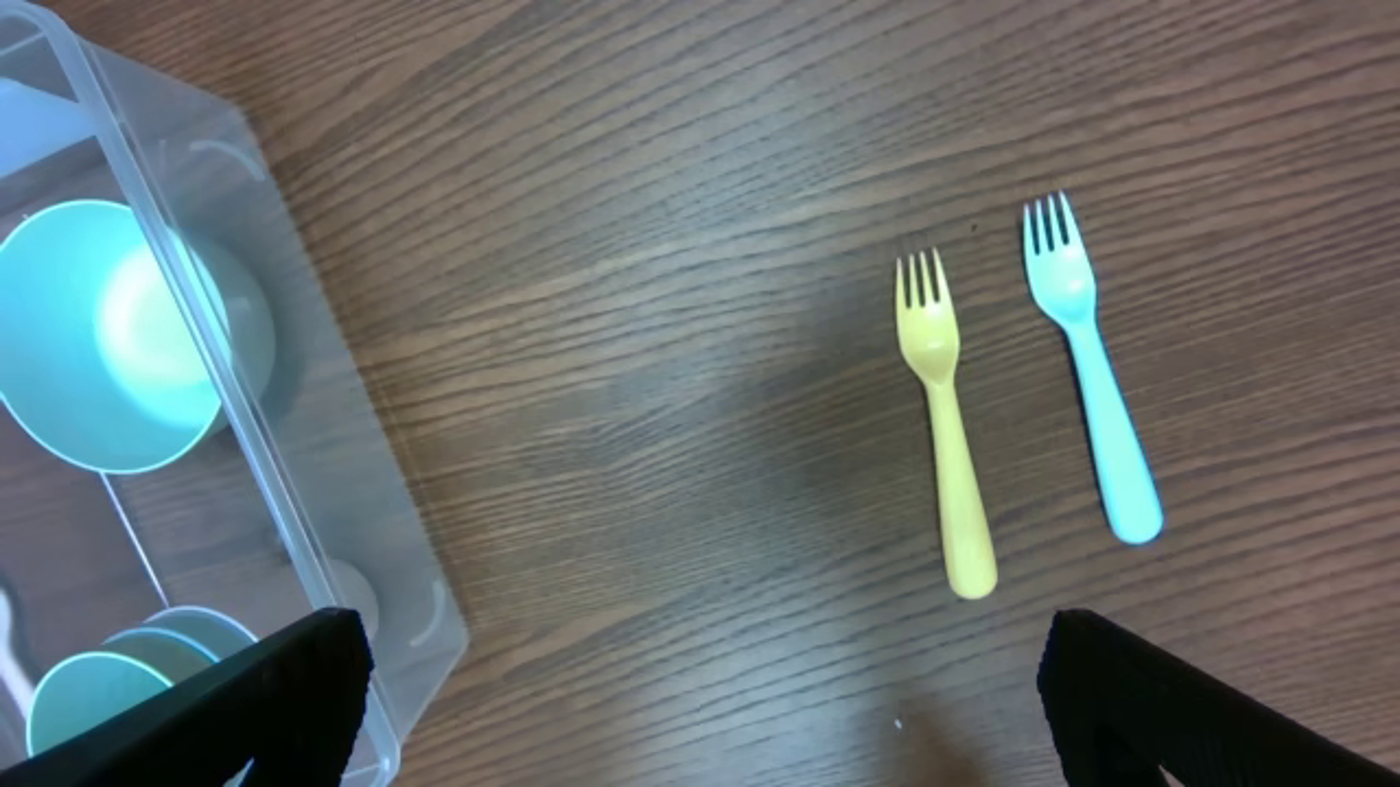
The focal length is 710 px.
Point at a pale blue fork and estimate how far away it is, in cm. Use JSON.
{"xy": [1057, 259], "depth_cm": 29.7}
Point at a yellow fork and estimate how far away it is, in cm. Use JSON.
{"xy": [926, 318], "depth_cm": 30.9}
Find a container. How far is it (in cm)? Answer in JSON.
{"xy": [278, 501], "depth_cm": 25.6}
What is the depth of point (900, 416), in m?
0.32
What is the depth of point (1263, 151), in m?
0.29
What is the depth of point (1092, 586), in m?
0.32
